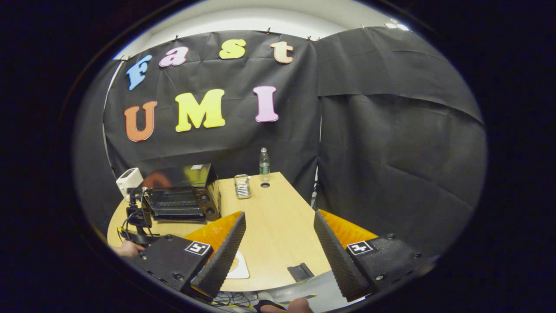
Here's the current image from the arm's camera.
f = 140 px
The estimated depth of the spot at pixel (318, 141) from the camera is 116.4cm.
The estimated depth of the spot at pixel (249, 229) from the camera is 46.2cm.
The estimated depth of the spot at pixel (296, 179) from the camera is 121.2cm.
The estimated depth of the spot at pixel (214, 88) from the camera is 77.8cm.
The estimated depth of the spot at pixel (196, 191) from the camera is 43.4cm.
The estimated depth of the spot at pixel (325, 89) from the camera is 95.4cm.
